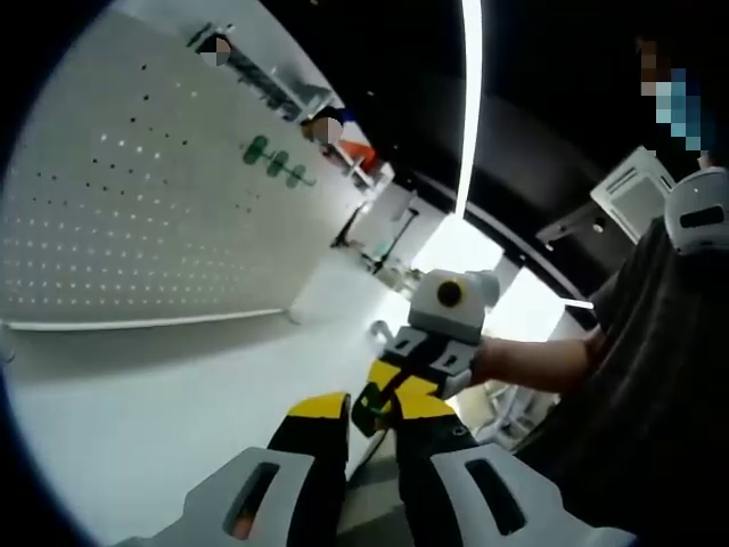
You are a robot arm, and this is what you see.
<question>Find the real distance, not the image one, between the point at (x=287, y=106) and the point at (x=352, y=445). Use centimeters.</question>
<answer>about 323.8 centimeters</answer>
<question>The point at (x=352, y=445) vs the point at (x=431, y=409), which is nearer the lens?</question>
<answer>the point at (x=431, y=409)</answer>
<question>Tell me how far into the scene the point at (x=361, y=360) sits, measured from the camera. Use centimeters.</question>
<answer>about 66.3 centimeters</answer>
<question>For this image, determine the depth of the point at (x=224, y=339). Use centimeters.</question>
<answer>about 38.7 centimeters</answer>
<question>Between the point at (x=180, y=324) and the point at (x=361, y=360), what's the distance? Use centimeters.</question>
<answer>about 48.4 centimeters</answer>
